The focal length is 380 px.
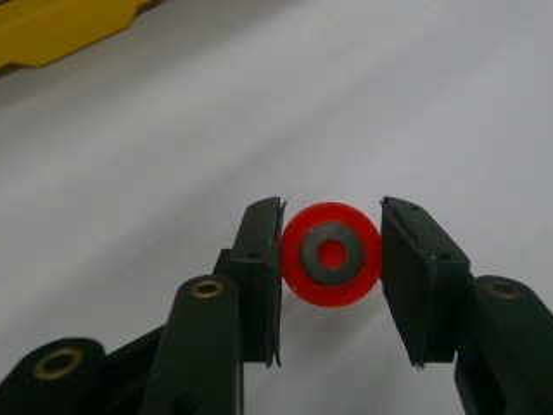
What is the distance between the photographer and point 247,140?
0.544 feet

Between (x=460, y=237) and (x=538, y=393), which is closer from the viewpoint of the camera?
(x=538, y=393)

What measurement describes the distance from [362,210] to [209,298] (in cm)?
9.7

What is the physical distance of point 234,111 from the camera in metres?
0.174

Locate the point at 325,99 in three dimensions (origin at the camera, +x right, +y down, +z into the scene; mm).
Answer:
(23, -51, 177)

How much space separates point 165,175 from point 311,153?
63 mm

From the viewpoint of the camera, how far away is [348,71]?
0.186m

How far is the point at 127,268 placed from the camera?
0.457 feet

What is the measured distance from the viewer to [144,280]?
137mm

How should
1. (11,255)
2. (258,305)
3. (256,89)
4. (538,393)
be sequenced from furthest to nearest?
1. (256,89)
2. (11,255)
3. (258,305)
4. (538,393)

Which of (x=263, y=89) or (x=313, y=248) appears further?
(x=263, y=89)

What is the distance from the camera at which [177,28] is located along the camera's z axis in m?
0.199

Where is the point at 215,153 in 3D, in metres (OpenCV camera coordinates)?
(-0.026, -0.023, 0.163)

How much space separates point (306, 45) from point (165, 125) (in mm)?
84

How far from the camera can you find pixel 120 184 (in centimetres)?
15.6

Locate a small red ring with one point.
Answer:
[332,255]

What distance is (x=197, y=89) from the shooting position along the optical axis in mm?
180

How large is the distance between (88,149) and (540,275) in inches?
7.46
